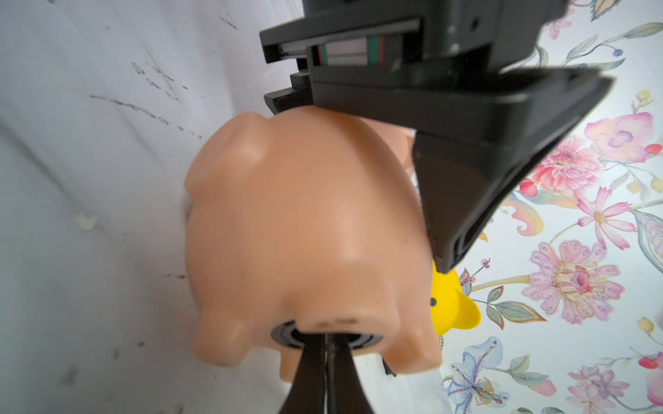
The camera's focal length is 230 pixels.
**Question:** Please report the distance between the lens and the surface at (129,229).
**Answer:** 0.091 meters

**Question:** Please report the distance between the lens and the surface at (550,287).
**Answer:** 0.475 meters

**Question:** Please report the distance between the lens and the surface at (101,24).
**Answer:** 0.104 meters

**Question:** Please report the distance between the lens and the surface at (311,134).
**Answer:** 0.076 meters

